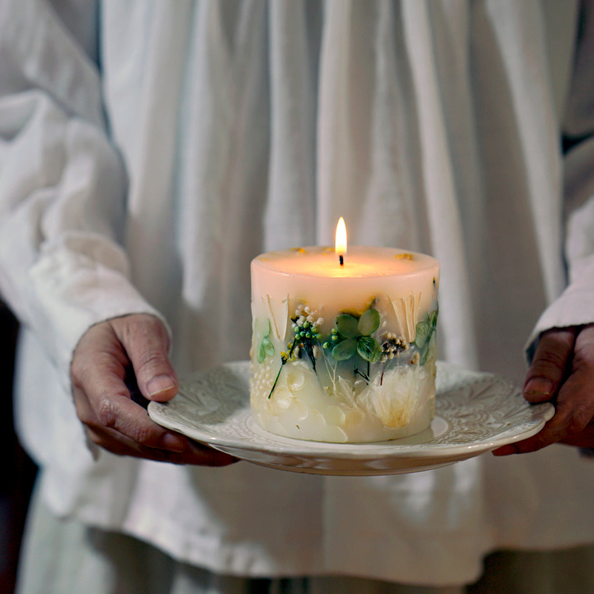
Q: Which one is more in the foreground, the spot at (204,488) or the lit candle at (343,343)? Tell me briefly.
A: Looks like the lit candle at (343,343).
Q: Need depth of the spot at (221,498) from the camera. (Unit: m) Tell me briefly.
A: Estimated at 0.640 m.
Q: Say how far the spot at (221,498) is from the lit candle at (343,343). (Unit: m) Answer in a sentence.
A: I get 0.231 m.
